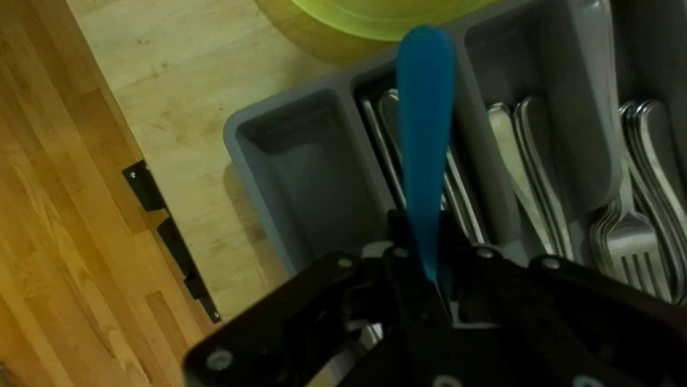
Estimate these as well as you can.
Operator: The blue plastic knife at x=425, y=129 is how far from the camera? Tell me briefly.
Robot: About 135 mm from the camera.
Operator: The yellow-green plate at x=370, y=18 is how far from the camera? Answer in a sentence.
Robot: The depth is 244 mm.
Operator: The surface at x=119, y=51 is how far from the camera? Tell me briefly.
Robot: Somewhere near 243 mm.
Operator: Estimate how far from the lens the surface at x=329, y=51 is. Tell me briefly.
Robot: Looks like 247 mm.
Operator: How far away from the viewer does the surface at x=463, y=209 sit? Tell me briefly.
Robot: Close to 245 mm.
Operator: What distance is the surface at x=661, y=243 from the camera at? Tell me briefly.
Robot: Looks like 248 mm.
